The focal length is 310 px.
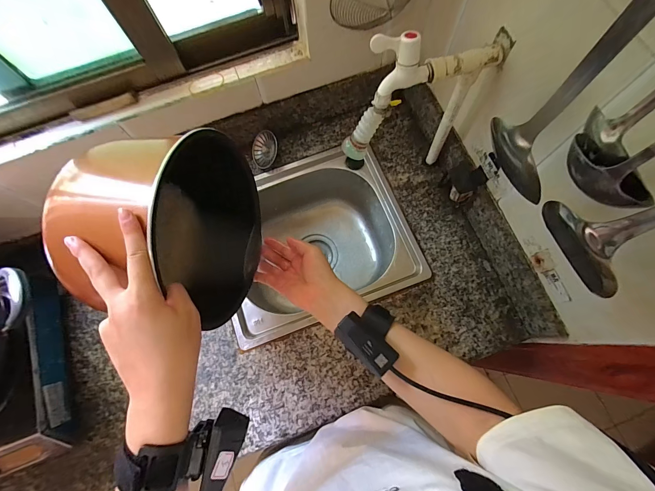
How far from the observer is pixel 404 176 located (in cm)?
64.4

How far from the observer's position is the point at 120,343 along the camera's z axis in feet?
0.808

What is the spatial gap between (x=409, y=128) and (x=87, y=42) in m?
0.594

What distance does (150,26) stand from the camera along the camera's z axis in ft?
1.532

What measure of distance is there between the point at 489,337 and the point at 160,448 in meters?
0.517

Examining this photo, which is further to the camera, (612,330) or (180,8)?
(180,8)

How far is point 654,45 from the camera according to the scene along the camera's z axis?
10.30 inches

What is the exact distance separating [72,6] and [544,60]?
2.100 feet

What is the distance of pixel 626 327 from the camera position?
37.6 centimetres

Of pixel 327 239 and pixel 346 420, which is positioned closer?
pixel 346 420

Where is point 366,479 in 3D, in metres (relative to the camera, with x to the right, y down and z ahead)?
(0.038, 0.226, 0.300)

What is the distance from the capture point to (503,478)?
260mm

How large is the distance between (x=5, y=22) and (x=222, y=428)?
2.041ft

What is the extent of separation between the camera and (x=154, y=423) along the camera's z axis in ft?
0.793

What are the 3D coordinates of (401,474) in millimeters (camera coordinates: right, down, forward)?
(68, 211, 287)

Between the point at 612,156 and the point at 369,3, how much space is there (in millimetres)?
387

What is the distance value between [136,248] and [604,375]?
613 mm

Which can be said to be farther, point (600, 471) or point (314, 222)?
point (314, 222)

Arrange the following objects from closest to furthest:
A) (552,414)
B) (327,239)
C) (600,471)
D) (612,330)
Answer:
1. (600,471)
2. (552,414)
3. (612,330)
4. (327,239)

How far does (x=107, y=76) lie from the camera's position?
1.687 feet

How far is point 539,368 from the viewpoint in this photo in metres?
0.576

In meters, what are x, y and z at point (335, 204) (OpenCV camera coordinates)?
(0.021, -0.107, 0.806)

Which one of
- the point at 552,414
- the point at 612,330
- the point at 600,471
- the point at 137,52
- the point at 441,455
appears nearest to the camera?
the point at 600,471
